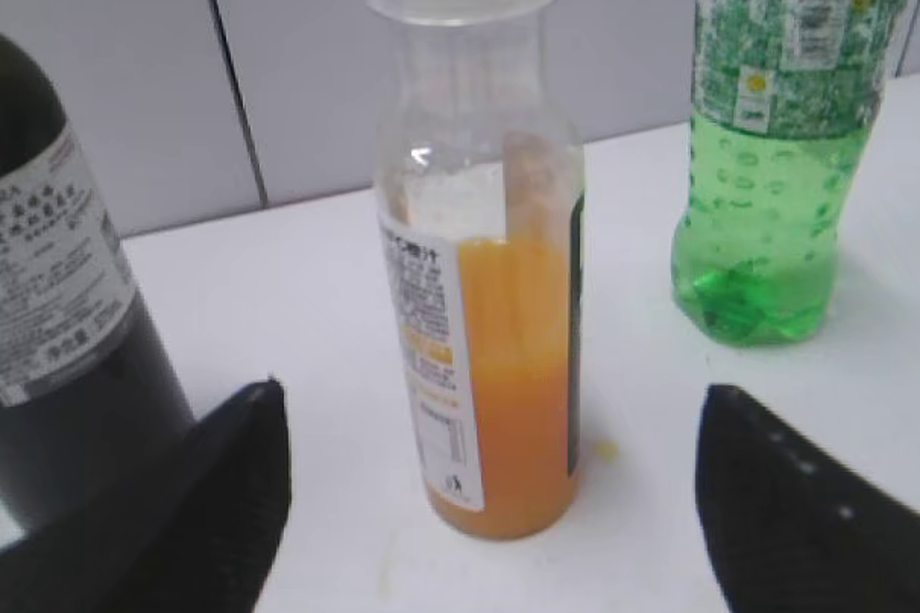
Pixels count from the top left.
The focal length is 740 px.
> I need the distance from the fingertips to the dark wine bottle near (56, 336).
~123 mm
> How deep is the NFC orange juice near (483, 278) relative to the fingertips, in the gripper's pointing direction?
~56 mm
> Can you tell how far the green soda bottle near (785, 123) is from the camera?
~234 mm
> Please say whether the green soda bottle near (785, 123) lies to the right of the robot's hand. Yes or no?
yes
